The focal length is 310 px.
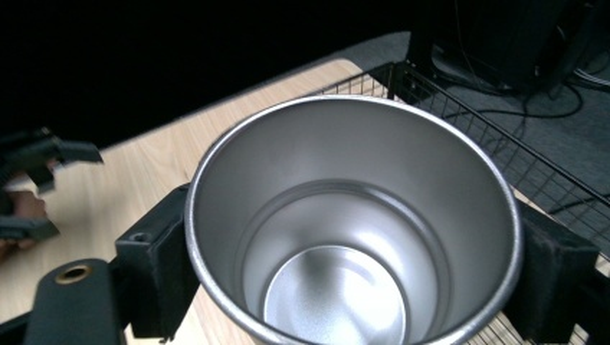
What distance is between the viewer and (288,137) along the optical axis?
9.2 centimetres

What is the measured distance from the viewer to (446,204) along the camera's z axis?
0.086 m

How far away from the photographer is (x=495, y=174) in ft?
0.225

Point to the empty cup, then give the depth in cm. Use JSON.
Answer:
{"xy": [353, 237], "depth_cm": 11.1}

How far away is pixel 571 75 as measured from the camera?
1497 millimetres

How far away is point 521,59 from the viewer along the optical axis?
4.486ft

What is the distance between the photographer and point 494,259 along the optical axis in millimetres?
66

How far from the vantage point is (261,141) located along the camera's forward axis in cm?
8.8

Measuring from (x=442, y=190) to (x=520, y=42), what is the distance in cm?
163.5

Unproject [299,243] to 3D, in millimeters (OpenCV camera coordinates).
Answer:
(-2, 25, 110)

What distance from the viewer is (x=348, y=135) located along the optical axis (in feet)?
0.311

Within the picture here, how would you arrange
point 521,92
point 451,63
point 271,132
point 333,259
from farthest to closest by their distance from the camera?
point 451,63
point 521,92
point 333,259
point 271,132

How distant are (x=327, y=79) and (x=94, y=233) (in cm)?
40.9

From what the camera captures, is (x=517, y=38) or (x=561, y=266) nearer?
(x=561, y=266)

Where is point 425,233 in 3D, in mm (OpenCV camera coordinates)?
(37, 19, 96)

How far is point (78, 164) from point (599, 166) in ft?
5.441

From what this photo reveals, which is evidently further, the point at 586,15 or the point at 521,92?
the point at 521,92

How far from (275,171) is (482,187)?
0.056m
